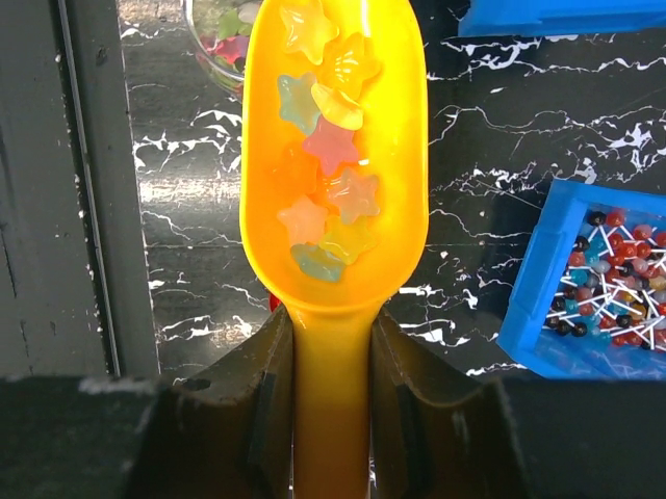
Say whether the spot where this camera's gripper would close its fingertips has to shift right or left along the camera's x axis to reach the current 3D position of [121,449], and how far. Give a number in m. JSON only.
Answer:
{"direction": "left", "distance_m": 0.017}

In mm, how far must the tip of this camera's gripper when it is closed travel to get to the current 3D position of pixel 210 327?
242

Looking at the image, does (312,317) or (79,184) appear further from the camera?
(79,184)

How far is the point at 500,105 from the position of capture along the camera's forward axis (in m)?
0.336

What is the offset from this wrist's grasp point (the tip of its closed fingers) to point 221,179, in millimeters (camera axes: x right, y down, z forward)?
(-91, -79, 178)

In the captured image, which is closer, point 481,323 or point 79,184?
point 79,184

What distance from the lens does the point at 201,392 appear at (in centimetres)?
6.9

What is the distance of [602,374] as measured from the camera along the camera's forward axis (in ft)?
1.115

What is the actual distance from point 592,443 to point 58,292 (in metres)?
0.394

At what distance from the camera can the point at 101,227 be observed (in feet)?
1.077

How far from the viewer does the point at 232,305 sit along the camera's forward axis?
357 mm

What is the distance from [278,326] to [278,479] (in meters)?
0.038

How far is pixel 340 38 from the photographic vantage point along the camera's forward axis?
12.3 cm

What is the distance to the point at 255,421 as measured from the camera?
72 millimetres

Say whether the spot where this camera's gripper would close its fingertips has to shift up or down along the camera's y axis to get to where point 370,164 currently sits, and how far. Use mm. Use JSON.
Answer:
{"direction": "up", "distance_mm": 46}

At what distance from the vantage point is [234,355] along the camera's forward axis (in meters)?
0.094

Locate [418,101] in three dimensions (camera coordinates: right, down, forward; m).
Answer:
(0.025, -0.047, 0.124)

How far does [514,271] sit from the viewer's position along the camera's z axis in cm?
37.8

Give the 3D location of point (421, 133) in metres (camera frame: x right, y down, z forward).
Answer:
(0.026, -0.037, 0.124)

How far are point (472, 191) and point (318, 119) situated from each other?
0.862ft

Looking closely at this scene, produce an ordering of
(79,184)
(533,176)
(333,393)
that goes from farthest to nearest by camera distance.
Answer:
(533,176), (79,184), (333,393)

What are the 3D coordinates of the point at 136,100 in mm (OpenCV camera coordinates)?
(-151, -116, 305)

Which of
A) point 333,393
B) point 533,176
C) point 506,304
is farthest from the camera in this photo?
point 506,304

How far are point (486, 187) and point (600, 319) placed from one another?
0.575 feet

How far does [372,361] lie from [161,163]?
270 mm

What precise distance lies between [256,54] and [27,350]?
35.5cm

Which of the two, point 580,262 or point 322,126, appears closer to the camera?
point 322,126
